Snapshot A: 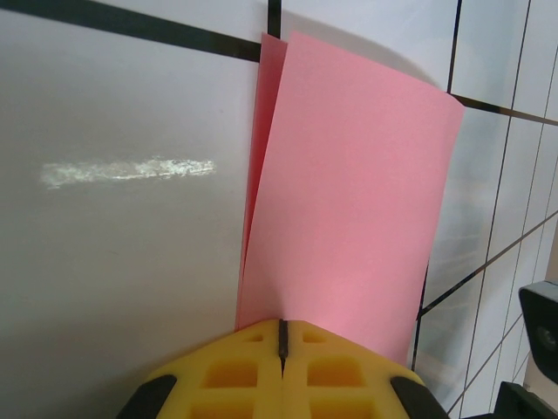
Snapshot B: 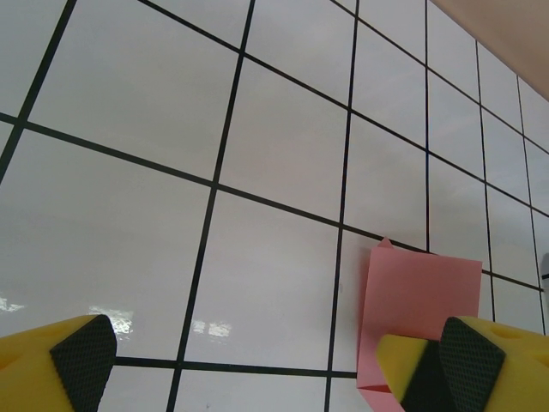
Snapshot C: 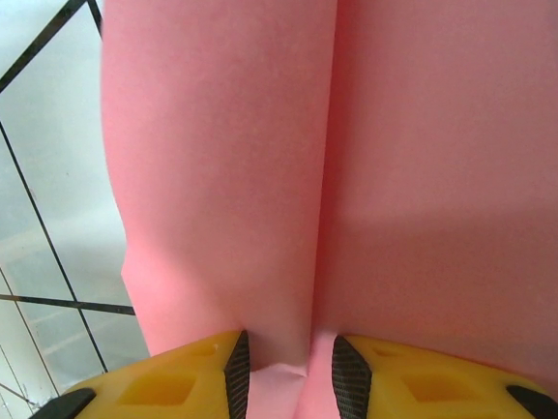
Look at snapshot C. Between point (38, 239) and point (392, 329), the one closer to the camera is point (392, 329).
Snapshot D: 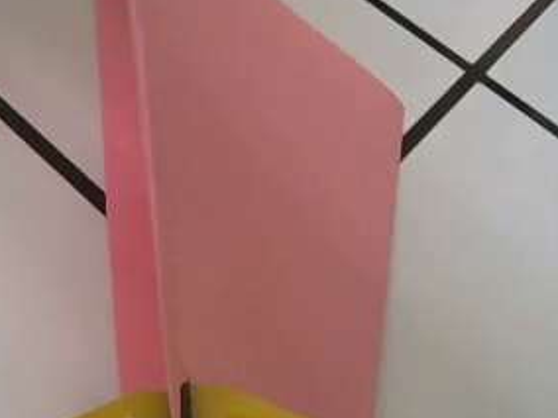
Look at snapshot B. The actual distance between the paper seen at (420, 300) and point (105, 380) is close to 21.3 cm.
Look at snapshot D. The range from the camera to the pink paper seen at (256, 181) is 16.2 cm.
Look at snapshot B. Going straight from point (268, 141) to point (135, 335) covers 14.2 cm.
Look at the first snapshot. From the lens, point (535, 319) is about 14.6 cm away.
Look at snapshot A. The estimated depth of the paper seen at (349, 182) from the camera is 10.5 cm.
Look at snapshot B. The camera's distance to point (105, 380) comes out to 9.1 cm.
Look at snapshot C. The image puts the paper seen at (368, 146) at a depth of 6.5 cm.
